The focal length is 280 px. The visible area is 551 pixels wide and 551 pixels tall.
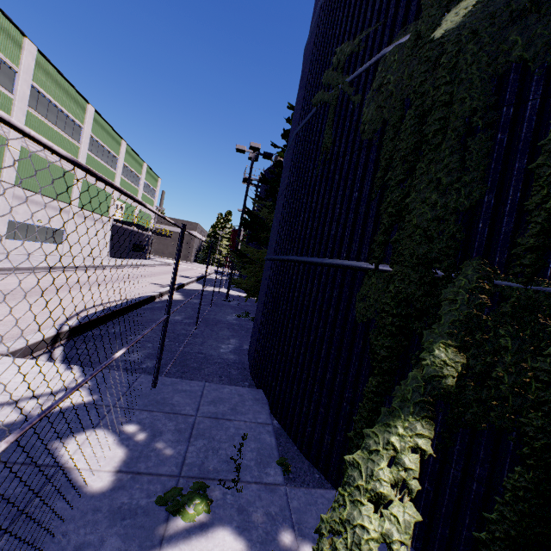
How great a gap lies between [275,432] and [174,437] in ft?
5.47

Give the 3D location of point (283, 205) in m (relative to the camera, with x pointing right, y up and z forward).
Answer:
(0.20, 1.69, 6.64)

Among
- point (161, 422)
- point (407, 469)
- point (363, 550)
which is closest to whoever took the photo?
point (363, 550)

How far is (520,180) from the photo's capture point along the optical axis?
8.39 feet

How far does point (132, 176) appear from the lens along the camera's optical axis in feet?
131

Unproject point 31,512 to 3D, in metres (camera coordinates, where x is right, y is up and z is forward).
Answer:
(-2.17, -2.11, 2.45)

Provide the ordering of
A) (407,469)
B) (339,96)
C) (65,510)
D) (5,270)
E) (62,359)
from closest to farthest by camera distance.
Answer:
(407,469), (65,510), (339,96), (62,359), (5,270)

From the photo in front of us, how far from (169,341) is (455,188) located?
7.89 metres

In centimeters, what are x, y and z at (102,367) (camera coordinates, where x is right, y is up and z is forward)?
(-159, -84, 253)

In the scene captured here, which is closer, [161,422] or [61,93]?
[161,422]

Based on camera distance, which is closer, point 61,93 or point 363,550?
point 363,550

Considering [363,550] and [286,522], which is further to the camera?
[286,522]

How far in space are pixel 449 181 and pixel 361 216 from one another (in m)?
1.22

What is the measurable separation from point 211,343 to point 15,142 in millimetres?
22810

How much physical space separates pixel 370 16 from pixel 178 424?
23.0ft

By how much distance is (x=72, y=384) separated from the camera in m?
4.62

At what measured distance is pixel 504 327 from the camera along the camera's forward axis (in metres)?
2.48

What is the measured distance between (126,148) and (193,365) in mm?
39435

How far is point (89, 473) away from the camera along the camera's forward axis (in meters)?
2.97

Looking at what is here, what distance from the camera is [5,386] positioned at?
4.71 ft

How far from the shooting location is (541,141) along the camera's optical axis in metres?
2.47

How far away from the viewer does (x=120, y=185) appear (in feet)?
120

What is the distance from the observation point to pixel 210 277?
39.6 meters
